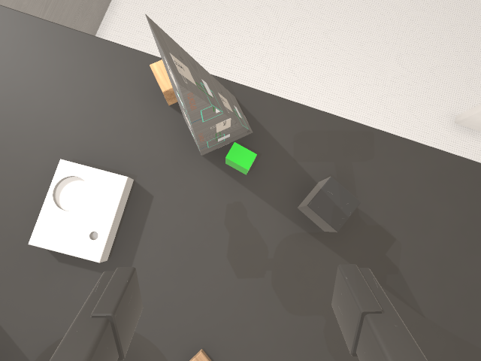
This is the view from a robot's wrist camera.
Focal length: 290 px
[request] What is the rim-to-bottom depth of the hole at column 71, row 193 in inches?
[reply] Approximately 0.2 inches.
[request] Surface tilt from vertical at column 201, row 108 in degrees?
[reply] Approximately 0°.
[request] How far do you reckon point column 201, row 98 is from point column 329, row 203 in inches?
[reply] Approximately 6.9 inches.
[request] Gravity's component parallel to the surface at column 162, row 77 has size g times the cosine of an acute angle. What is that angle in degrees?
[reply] Approximately 90°.
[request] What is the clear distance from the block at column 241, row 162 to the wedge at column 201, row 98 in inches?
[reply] Approximately 0.3 inches.
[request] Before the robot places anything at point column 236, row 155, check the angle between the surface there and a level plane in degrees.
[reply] Approximately 0°.
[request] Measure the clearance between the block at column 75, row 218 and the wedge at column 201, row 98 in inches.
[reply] Approximately 3.3 inches.
